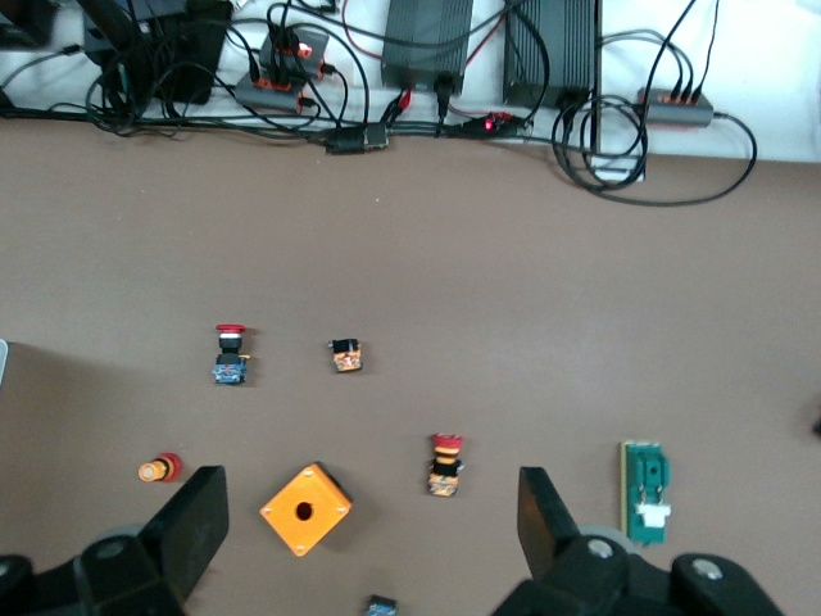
In the real world, how long is the load switch? Give it in centimetres.
Answer: 12.6 centimetres.
Camera-to-orange cube box range? Give it in centimetres.
Answer: 59.3 centimetres.
